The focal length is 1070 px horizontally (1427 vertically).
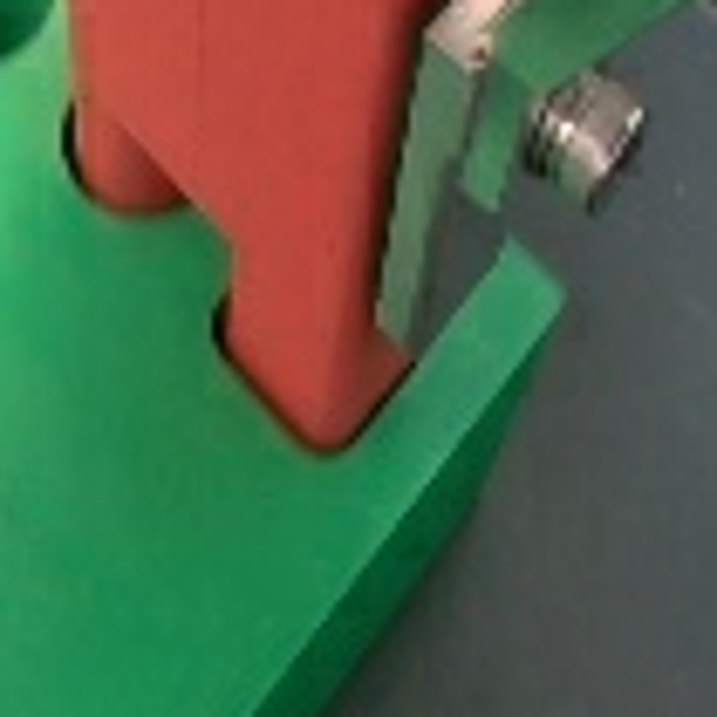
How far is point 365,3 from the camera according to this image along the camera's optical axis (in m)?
0.11

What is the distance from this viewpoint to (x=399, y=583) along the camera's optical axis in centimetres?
18.5

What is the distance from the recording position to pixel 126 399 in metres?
0.15

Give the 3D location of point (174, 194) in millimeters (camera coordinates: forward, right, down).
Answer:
(167, -29, -20)

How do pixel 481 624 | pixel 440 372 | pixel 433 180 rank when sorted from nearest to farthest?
pixel 433 180 < pixel 440 372 < pixel 481 624

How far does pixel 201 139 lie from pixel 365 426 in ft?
0.13

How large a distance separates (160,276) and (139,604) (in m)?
0.04

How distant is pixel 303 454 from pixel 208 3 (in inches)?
2.05

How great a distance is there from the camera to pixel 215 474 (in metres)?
0.15

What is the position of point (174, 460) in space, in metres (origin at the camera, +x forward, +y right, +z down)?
(0.152, -0.027, 0.011)

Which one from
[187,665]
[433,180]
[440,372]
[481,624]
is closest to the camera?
[433,180]

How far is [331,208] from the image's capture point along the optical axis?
0.13 metres

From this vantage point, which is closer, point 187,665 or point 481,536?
point 187,665

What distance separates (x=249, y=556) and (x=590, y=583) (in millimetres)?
86

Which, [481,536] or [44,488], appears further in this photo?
[481,536]

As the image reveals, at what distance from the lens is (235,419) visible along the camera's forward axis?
6.14 inches

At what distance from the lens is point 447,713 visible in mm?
196

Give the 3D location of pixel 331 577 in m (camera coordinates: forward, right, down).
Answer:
(0.149, -0.004, 0.022)

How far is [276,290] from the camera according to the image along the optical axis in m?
0.15

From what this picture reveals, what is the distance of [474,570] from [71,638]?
0.09m

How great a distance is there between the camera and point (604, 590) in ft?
0.69

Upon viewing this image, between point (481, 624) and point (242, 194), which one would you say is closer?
point (242, 194)

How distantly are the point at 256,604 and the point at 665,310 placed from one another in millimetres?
125
